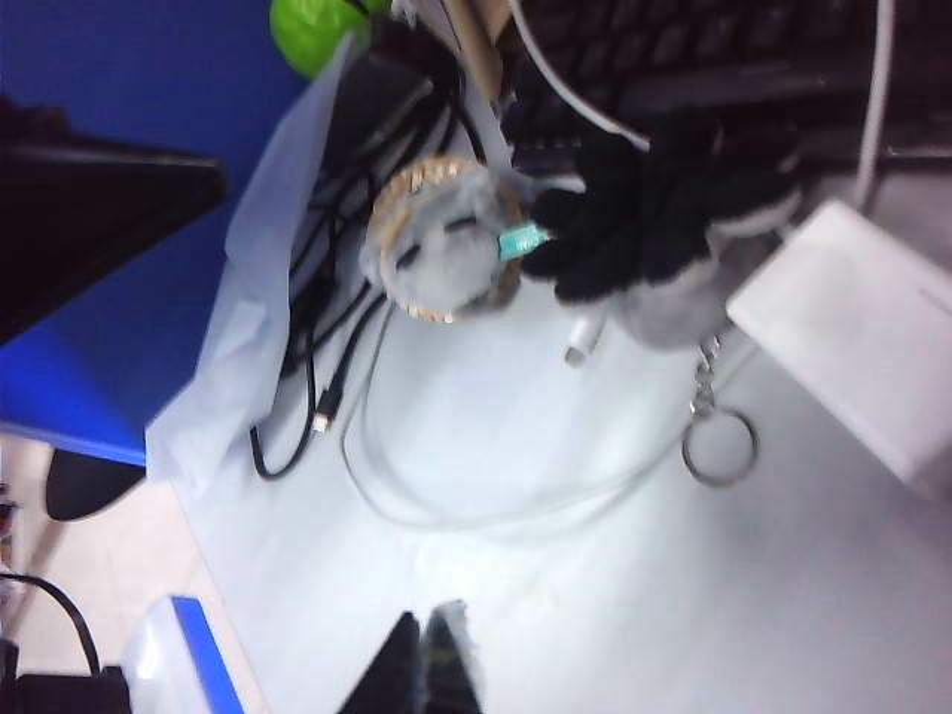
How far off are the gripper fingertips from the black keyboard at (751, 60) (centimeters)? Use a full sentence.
The separation between the fingertips and the black keyboard measures 19.9 cm.
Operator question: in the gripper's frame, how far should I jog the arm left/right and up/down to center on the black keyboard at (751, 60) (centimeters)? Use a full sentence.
In the end effector's frame, pointing the fingers straight at the black keyboard at (751, 60) calls for a shift of 9.0 cm right and 4.9 cm up.
